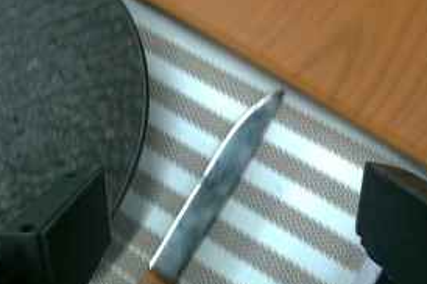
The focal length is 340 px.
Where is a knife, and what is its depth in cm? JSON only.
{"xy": [208, 205], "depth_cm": 16.6}
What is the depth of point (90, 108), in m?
0.177
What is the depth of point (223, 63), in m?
0.185
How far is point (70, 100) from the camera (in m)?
0.181
